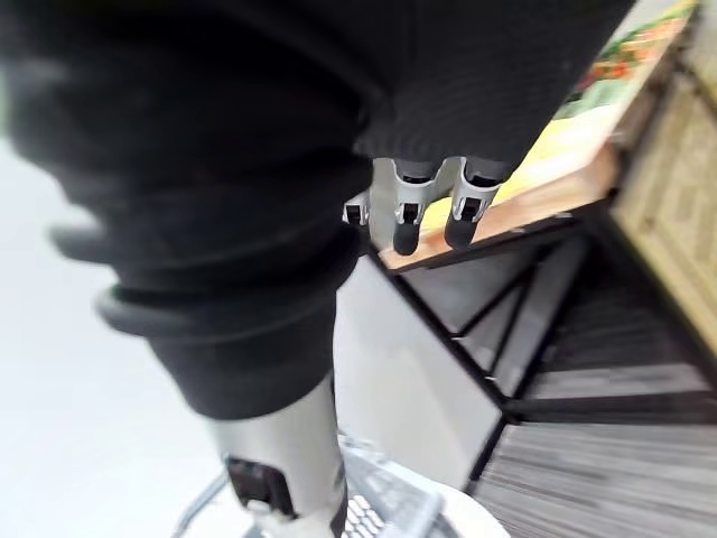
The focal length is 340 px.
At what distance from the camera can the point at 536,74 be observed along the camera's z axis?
0.203ft

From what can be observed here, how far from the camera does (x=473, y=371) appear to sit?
0.933 m

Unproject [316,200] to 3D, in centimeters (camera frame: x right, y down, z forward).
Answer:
(-0.6, -1.5, 6.0)

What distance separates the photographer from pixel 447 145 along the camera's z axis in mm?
77

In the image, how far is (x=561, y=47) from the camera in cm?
5.7

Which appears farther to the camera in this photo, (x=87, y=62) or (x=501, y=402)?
(x=501, y=402)

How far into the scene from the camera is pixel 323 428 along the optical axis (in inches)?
3.90

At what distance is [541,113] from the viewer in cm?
7.2

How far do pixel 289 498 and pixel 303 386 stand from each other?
46 millimetres

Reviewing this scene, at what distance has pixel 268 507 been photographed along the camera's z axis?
10.4 centimetres

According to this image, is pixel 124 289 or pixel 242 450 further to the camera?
pixel 242 450

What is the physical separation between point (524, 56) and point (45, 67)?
7.0 centimetres

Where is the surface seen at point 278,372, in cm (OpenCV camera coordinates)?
(-1.6, 2.1, 7.7)

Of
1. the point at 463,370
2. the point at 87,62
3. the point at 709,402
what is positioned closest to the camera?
the point at 87,62

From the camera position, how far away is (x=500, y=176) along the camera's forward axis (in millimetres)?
136

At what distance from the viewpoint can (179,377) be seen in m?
0.076

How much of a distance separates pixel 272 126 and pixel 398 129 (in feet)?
0.101

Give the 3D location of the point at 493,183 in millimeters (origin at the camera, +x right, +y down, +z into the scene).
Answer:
(62, -42, 145)

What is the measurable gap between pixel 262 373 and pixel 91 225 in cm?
4.3

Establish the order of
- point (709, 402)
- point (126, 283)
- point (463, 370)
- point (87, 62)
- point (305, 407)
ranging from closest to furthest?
point (87, 62)
point (126, 283)
point (305, 407)
point (709, 402)
point (463, 370)

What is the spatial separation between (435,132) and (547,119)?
1.00 inches

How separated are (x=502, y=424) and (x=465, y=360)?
21.4cm
